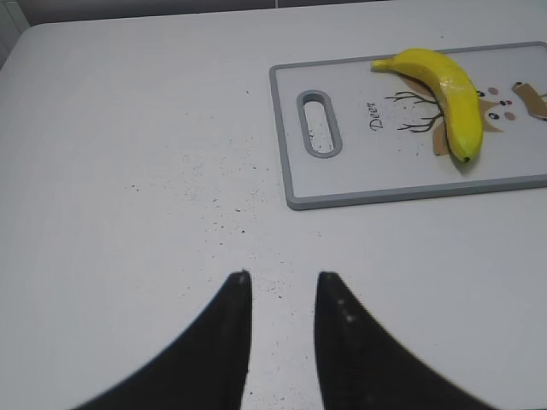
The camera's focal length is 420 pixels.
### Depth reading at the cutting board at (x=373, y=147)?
17.4 inches

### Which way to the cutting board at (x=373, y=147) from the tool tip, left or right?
right

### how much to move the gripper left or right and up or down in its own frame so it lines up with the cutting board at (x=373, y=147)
right 3.9 inches, down 1.5 inches

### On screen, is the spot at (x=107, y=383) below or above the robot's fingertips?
below

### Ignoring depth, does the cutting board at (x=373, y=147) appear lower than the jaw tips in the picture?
no

